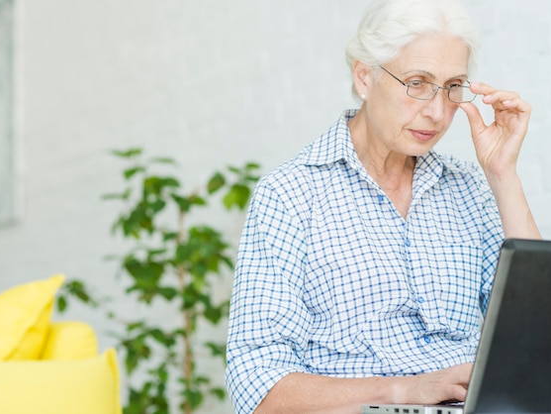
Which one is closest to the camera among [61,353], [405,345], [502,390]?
[502,390]

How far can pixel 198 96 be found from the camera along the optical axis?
3.51 metres

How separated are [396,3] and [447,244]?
47 cm

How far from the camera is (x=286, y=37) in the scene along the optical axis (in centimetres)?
313

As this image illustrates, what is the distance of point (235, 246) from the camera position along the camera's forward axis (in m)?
3.26

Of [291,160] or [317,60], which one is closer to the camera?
[291,160]

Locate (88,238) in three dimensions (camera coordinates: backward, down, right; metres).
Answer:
(-4.13, 0.13, -0.81)

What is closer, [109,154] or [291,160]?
[291,160]

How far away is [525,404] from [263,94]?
2199mm

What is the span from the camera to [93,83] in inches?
163

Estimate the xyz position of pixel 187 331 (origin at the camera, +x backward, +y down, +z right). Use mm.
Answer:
(-3024, 392, -278)

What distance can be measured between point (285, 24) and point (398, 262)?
1.53 m

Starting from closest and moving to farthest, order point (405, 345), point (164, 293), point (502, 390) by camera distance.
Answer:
point (502, 390), point (405, 345), point (164, 293)

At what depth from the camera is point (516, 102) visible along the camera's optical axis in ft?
6.00

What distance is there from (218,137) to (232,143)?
10cm

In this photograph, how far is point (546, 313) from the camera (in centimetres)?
112

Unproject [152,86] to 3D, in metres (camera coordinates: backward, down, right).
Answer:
(-3.78, -0.47, -0.48)

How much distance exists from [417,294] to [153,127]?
85.2 inches

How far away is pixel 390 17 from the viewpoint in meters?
1.78

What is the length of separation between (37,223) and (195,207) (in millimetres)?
1332

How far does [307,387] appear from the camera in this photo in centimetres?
154

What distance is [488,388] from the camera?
1.10 metres

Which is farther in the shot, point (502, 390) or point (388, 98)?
point (388, 98)
